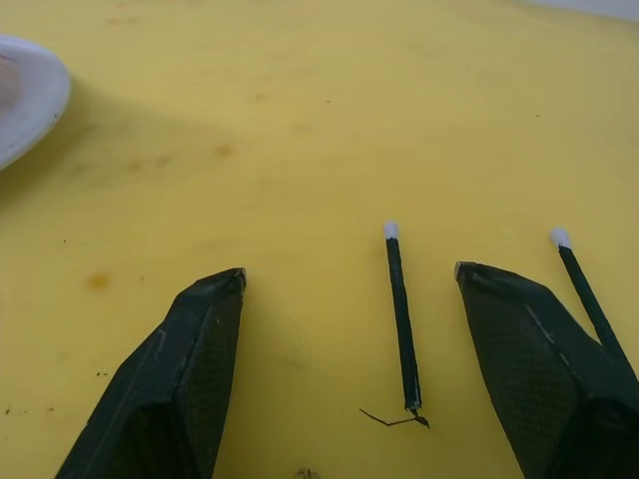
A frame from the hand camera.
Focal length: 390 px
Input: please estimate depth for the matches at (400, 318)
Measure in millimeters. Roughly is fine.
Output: 99 millimeters
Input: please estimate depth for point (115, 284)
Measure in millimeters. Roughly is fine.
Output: 106 millimeters
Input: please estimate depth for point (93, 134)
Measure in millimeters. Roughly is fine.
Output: 150 millimeters
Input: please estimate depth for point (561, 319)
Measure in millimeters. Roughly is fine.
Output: 70 millimeters
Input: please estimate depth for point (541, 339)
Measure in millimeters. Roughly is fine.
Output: 66 millimeters
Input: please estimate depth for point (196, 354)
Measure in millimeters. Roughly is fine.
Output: 66 millimeters
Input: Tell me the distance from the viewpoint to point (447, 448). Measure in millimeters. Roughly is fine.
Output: 82 millimeters
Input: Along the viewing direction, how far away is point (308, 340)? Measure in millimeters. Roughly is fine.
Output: 98 millimeters
